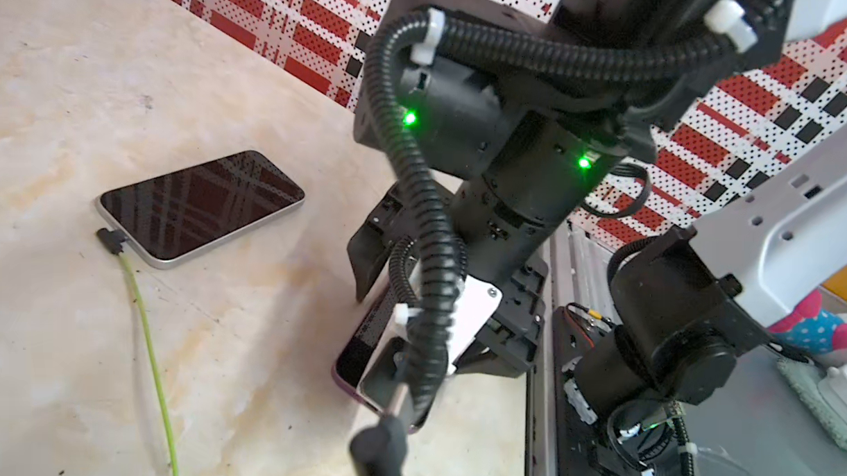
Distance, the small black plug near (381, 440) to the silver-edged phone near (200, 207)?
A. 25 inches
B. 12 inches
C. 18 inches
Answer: B.
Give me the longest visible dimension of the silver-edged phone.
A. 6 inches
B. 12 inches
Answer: A.
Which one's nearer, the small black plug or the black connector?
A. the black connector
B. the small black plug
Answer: B.
